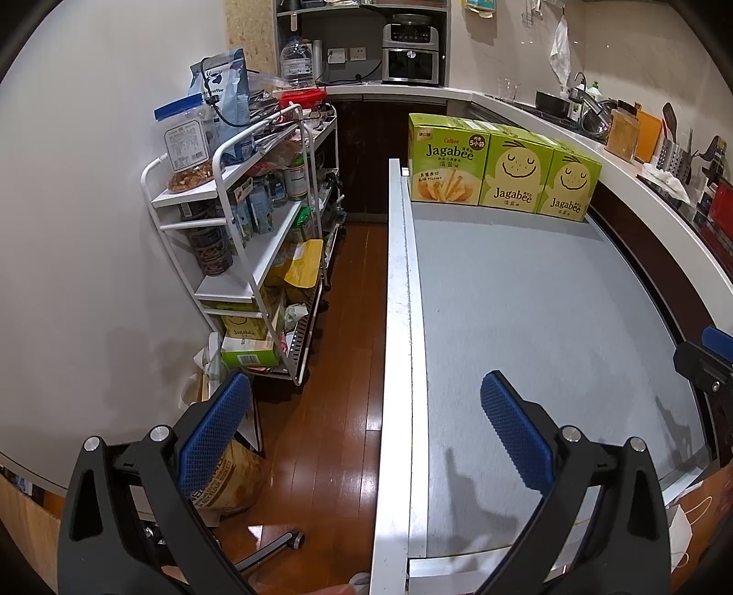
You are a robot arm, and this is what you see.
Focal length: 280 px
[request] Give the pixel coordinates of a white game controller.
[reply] I don't see a white game controller.
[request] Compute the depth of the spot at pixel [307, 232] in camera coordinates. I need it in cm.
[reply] 91.5cm or so.
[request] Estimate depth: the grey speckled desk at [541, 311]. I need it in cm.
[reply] Looks like 23.7cm.
